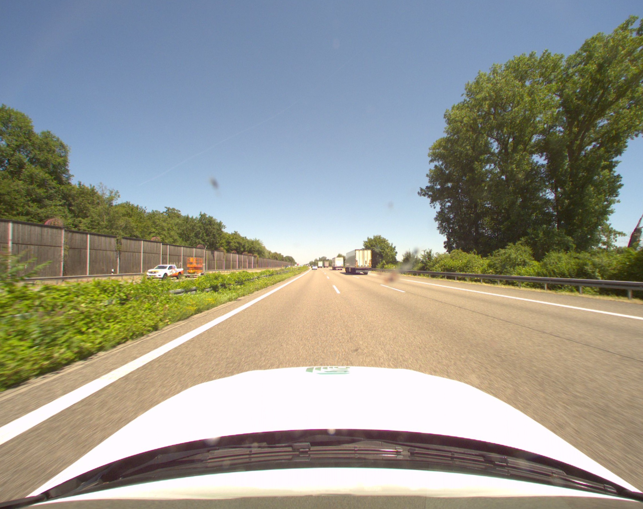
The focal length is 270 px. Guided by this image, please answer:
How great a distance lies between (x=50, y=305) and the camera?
5.19 metres

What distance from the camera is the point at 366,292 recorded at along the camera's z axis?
14.9 metres

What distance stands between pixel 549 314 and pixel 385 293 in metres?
7.41

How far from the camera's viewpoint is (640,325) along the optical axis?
623cm

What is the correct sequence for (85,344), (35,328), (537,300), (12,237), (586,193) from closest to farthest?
(35,328) < (85,344) < (537,300) < (12,237) < (586,193)

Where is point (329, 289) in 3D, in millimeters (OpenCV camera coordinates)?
(521, 2196, 16972)

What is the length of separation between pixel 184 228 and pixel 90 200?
1973cm

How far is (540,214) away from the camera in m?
45.8

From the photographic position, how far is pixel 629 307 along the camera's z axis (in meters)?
8.73

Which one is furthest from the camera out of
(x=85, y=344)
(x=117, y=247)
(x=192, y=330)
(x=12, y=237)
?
(x=117, y=247)

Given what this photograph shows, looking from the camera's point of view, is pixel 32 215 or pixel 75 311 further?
pixel 32 215

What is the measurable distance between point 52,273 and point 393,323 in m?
32.5

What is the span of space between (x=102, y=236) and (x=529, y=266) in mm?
43557

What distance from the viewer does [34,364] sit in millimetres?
3848

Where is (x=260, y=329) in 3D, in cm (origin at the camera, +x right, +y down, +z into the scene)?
(-146, 178, 648)

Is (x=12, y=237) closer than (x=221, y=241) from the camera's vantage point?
Yes

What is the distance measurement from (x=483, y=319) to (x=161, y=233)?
56666 millimetres

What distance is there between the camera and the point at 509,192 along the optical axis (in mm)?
42214

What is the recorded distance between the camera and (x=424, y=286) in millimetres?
17720

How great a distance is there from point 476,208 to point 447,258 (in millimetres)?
33064

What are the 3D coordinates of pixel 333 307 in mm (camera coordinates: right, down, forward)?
(427, 1893, 9712)

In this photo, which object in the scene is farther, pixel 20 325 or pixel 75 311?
pixel 75 311

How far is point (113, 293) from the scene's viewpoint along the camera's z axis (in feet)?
23.5
